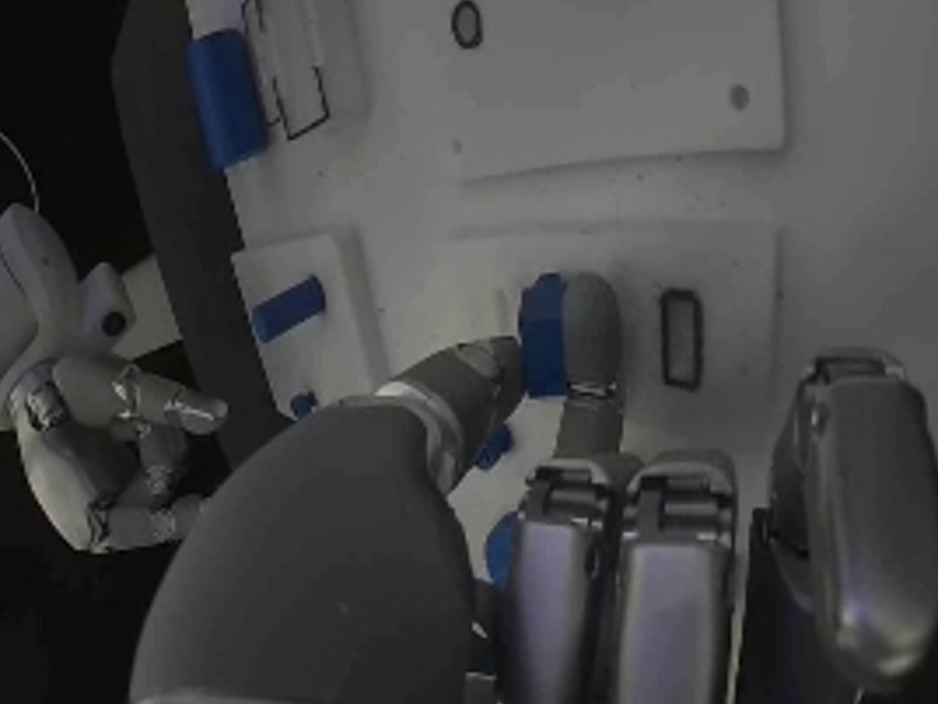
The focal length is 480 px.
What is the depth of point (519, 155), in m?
0.14
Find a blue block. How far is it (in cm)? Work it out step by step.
Pixel: (222, 82)
Endpoints: (211, 37), (242, 160)
Size in the image = sqrt((242 - 211)^2 + (160 - 37)^2) = 127 px
Physical size ≈ 5.8 cm
Distance from the camera = focal length * physical size / size in the image = 480 * 5.8 / 127 = 21.9 cm
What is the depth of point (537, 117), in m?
0.13
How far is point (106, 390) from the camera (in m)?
0.24
